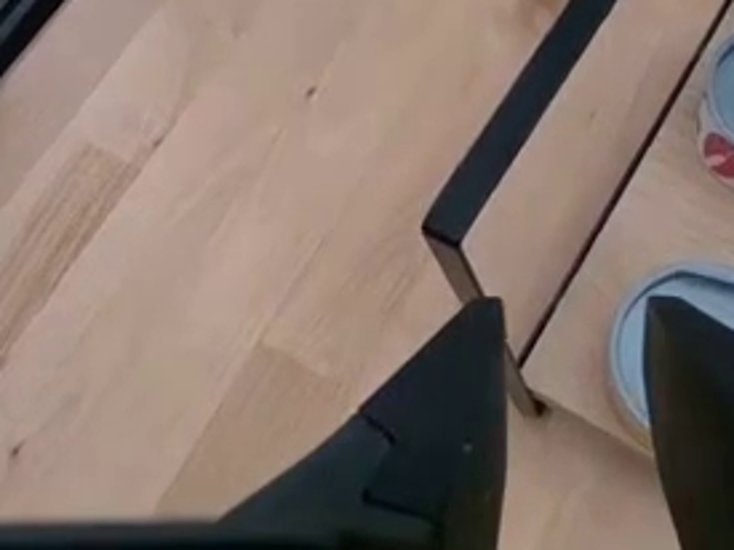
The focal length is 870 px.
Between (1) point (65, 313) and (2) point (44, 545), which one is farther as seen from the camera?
(1) point (65, 313)

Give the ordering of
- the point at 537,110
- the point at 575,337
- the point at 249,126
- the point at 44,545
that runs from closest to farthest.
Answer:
the point at 44,545 → the point at 537,110 → the point at 575,337 → the point at 249,126

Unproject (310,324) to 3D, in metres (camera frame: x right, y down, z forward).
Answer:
(-0.022, 0.020, 0.377)

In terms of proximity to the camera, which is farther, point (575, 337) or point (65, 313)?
point (65, 313)

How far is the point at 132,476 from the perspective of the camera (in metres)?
0.370

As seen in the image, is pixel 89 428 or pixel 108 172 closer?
pixel 89 428

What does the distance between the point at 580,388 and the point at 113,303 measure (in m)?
0.208

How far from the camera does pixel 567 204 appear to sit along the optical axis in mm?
372

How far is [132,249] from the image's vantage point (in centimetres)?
40.2

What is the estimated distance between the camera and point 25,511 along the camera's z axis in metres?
0.374

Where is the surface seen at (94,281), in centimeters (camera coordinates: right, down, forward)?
(-11.7, 0.2, 40.0)

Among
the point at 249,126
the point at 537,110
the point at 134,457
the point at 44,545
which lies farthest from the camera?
the point at 249,126

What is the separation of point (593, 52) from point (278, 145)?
15.6 cm

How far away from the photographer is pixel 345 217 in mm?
389

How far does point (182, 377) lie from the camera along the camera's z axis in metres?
0.379

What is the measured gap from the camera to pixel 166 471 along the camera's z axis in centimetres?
36.8

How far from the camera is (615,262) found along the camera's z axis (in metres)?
0.320

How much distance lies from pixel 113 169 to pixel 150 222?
35 millimetres

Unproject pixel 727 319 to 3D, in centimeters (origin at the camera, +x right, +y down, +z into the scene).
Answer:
(12.6, 1.6, 28.7)

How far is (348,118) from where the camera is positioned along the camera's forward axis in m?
0.404

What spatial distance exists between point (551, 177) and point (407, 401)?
31.8 cm

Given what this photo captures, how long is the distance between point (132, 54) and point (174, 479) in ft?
0.674

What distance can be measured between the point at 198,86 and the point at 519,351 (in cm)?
20.0
